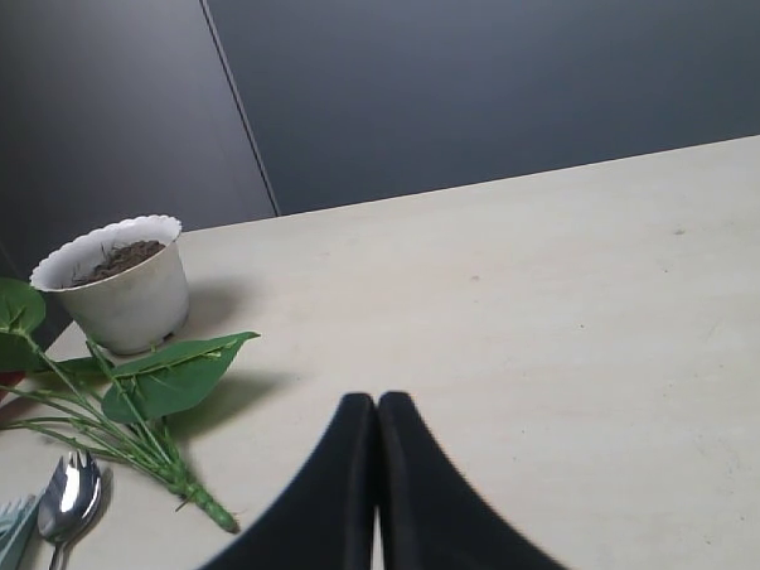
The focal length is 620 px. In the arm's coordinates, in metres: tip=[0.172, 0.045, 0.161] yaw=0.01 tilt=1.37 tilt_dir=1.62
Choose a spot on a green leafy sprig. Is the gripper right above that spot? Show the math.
Green leafy sprig: pixel (145, 392)
Where the gripper would land: below the image
Gap right in the image ~ -0.203 m
Gap up in the image ~ 0.248 m
Image right, in the arm's axes = (cos(yaw), sin(yaw)) = (cos(0.01), sin(0.01)) = (1.000, 0.010)
Image up, in the arm's axes = (-sin(yaw), cos(yaw)) = (-0.010, 1.000)
Move = gap right * image right + gap up * image up = -0.203 * (1.000, 0.010) + 0.248 * (-0.010, 1.000) = (-0.205, 0.246) m
Goal = tip + move = (0.172, 0.045) + (-0.205, 0.246) = (-0.033, 0.291) m
Length of the move = sqrt((-0.205)**2 + 0.246**2) = 0.320 m
Lined up (within 0.02 m)? 0.320 >= 0.02, so no
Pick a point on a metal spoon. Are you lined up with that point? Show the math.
Metal spoon: pixel (67, 498)
Where the gripper would land: below the image
Gap right in the image ~ -0.241 m
Gap up in the image ~ 0.179 m
Image right, in the arm's axes = (cos(yaw), sin(yaw)) = (cos(0.01), sin(0.01)) = (1.000, 0.010)
Image up, in the arm's axes = (-sin(yaw), cos(yaw)) = (-0.010, 1.000)
Move = gap right * image right + gap up * image up = -0.241 * (1.000, 0.010) + 0.179 * (-0.010, 1.000) = (-0.243, 0.177) m
Goal = tip + move = (0.172, 0.045) + (-0.243, 0.177) = (-0.071, 0.222) m
Length of the move = sqrt((-0.243)**2 + 0.177**2) = 0.301 m
Lined up (within 0.02 m)? 0.301 >= 0.02, so no
